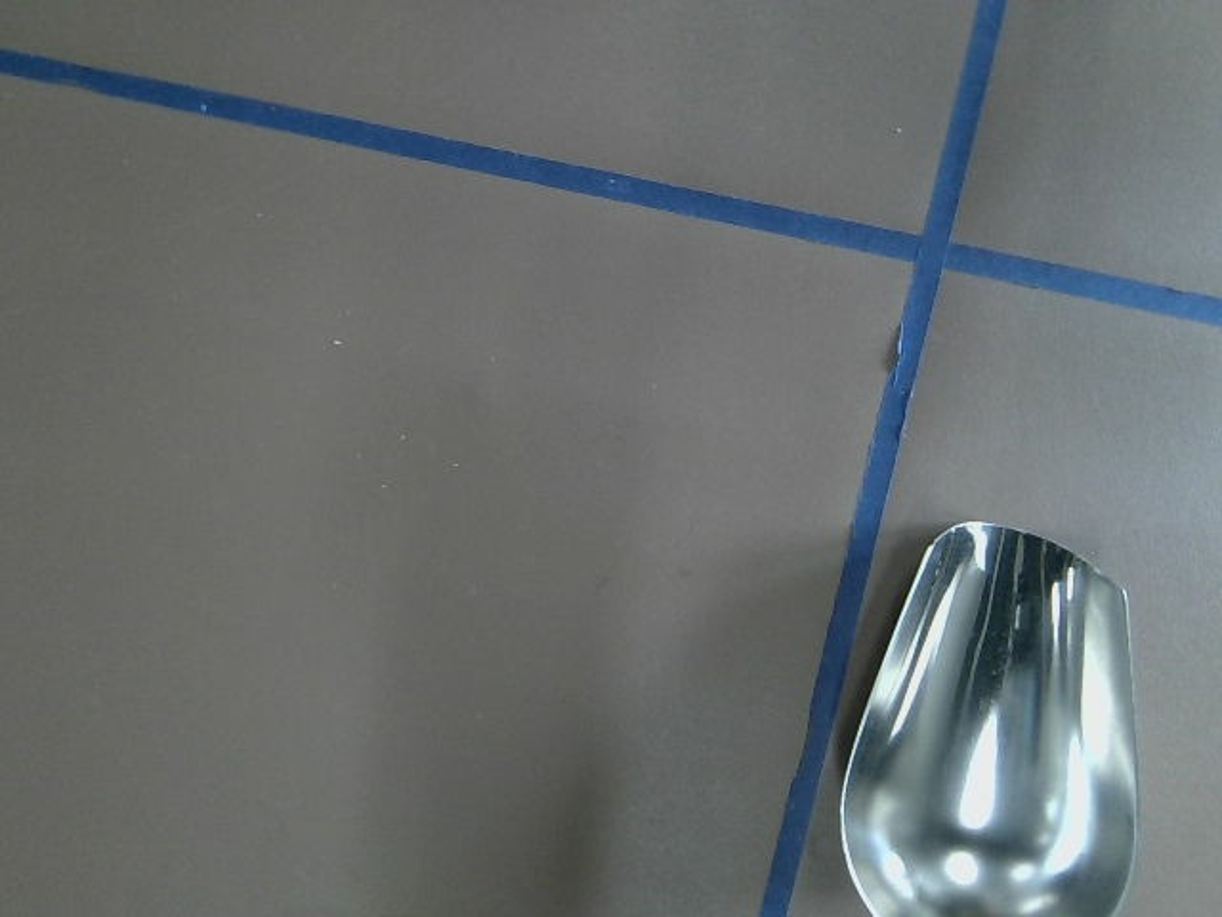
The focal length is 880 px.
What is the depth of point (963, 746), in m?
0.32
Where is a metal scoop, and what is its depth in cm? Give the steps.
Pixel: (993, 747)
Edges: (862, 719), (1135, 719)
Size in the image = 1135 - 862 = 273 px
Actual size ≈ 9.6 cm
Distance = focal length * actual size / size in the image = 880 * 9.6 / 273 = 30.9 cm
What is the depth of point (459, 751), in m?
0.34
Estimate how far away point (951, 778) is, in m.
0.32
